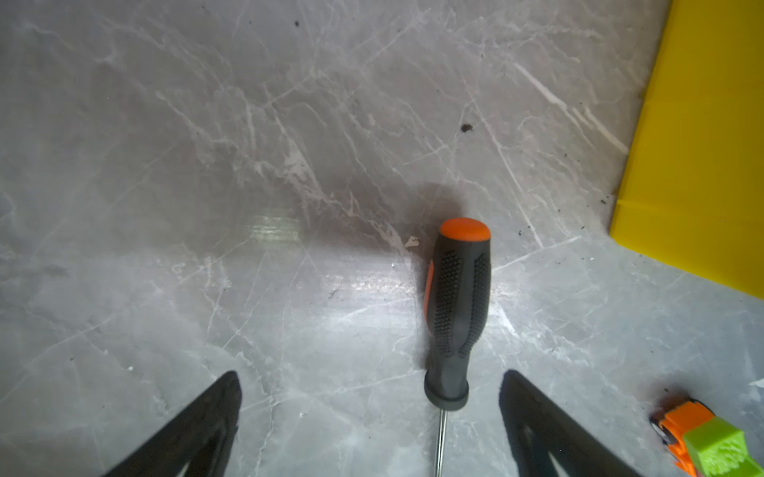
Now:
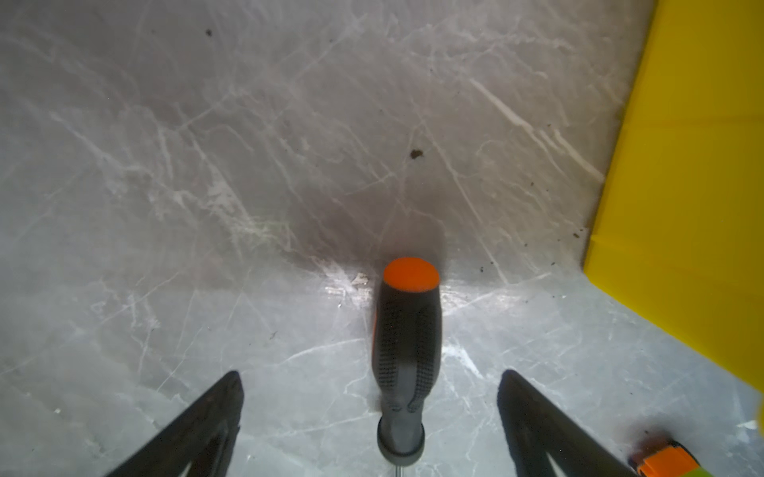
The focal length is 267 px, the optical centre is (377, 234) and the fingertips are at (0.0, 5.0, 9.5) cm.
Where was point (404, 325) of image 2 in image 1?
[462, 272]
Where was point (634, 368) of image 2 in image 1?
[655, 327]
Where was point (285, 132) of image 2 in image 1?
[355, 109]
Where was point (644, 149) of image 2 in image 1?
[665, 120]
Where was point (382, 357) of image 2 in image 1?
[439, 303]
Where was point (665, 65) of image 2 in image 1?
[682, 49]
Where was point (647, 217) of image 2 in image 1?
[670, 176]
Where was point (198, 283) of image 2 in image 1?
[269, 246]
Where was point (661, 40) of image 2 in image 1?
[677, 29]
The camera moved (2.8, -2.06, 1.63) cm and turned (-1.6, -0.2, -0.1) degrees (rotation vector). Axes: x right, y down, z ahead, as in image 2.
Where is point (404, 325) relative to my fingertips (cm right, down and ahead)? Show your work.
In image 1: (462, 272)
Lens distortion: small
Corrected for the turn = (462, 272) rotated by (1.6, 0.2, 0.1) degrees = (463, 265)
Shift in y = 265 - 325 = -60 px
Pixels from centre = 265 - 234 = 31 px
Depth = (focal length * move down - pixels from centre * move ahead) / shift = (267 * (-2.06) - 31 * 1.63) / (-60) = (-550.02 - 50.53) / (-60) = -600.55 / (-60) = 10.0 cm
Right of the camera: about 1.0 cm
Down from the camera: about 3.2 cm
Offset = (right, down, depth) - fingertips = (1.0, 3.2, 10.0) - (0.0, 5.0, 9.5) = (1.0, -1.8, 0.5) cm
Is that point where the fingertips would close? maybe
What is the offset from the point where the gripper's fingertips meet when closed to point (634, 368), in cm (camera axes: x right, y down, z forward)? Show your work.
In image 1: (655, 327)
Lens distortion: small
Corrected for the turn = (655, 327) rotated by (1.6, 0.2, 0.1) degrees = (654, 320)
Shift in y = 320 - 368 = -48 px
Pixels from centre = 320 - 234 = 86 px
Depth = (focal length * move down - pixels from centre * move ahead) / shift = (267 * (-2.06) - 86 * 1.63) / (-48) = (-550.02 - 140.18) / (-48) = -690.2 / (-48) = 14.4 cm
Right of the camera: about 13.9 cm
Down from the camera: about 6.8 cm
Offset = (right, down, depth) - fingertips = (13.9, 6.8, 14.4) - (0.0, 5.0, 9.5) = (13.9, 1.8, 4.9) cm
Is that point where the fingertips would close? no
